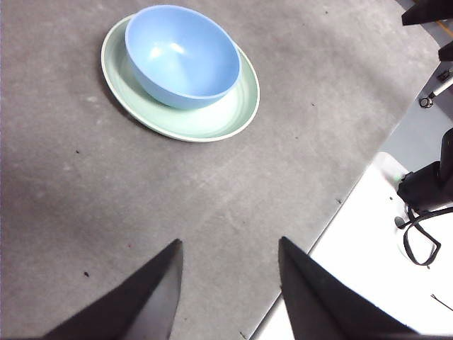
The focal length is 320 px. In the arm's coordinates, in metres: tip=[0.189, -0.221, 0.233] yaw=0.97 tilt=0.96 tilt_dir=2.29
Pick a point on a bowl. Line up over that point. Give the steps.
Bowl: at (180, 53)
Spot straight below the gripper: (153, 320)
Gap right in the picture ≈ -0.010 m (as if seen from straight overhead; perspective puts the point's pixel right of the landing spot)
Gap up in the picture ≈ 0.323 m
Picture right, in the arm's axes = (cos(yaw), sin(yaw)) = (cos(0.97), sin(0.97)) = (0.565, 0.825)
Picture up, in the arm's axes = (-sin(yaw), cos(yaw)) = (-0.825, 0.565)
Move = gap right · picture right + gap up · picture up = -0.010 · (0.565, 0.825) + 0.323 · (-0.825, 0.565) = (-0.272, 0.174) m
Target = tip + move = (0.189, -0.221) + (-0.272, 0.174) = (-0.083, -0.047) m
Length of the move = √((-0.272)² + 0.174²) = 0.323 m
Lined up already (within 0.02 m)? 0.323 ≥ 0.02, so no
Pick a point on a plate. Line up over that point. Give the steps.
Plate: at (213, 124)
Spot straight below the gripper: (153, 320)
Gap right in the picture ≈ 0.043 m
Gap up in the picture ≈ 0.227 m
Picture right, in the arm's axes = (cos(yaw), sin(yaw)) = (cos(0.97), sin(0.97)) = (0.565, 0.825)
Picture up, in the arm's axes = (-sin(yaw), cos(yaw)) = (-0.825, 0.565)
Move = gap right · picture right + gap up · picture up = 0.043 · (0.565, 0.825) + 0.227 · (-0.825, 0.565) = (-0.163, 0.164) m
Target = tip + move = (0.189, -0.221) + (-0.163, 0.164) = (0.026, -0.057) m
Length of the move = √((-0.163)² + 0.164²) = 0.231 m
Lined up already (within 0.02 m)? 0.231 ≥ 0.02, so no
